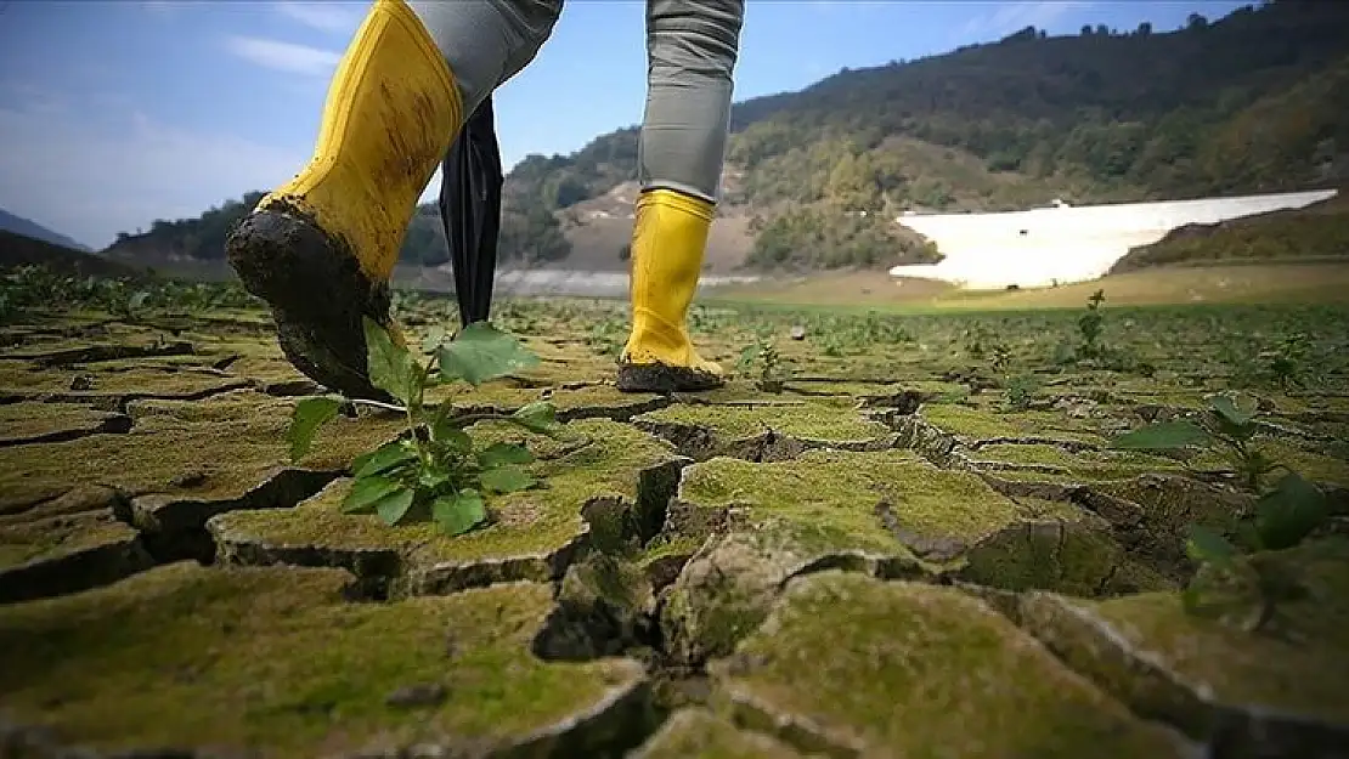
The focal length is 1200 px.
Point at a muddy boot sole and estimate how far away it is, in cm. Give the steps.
Position in the image: (310, 296)
Endpoints: (254, 213), (381, 400)
Size in pixels = sqrt((381 - 254)**2 + (400 - 213)**2) = 226 px
Physical size ~ 19.8 cm
Distance = focal length * physical size / size in pixels = 1200 * 19.8 / 226 = 105.1 cm
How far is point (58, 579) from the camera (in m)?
0.77
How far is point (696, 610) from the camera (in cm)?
78.0
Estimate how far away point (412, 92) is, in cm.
114.3
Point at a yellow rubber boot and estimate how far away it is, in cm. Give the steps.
Position in the image: (666, 295)
Endpoints: (661, 390), (672, 191)
Size in pixels = sqrt((672 - 661)**2 + (390 - 191)**2) = 199 px
Physical size ~ 25.1 cm
Distance = focal length * physical size / size in pixels = 1200 * 25.1 / 199 = 151.4 cm
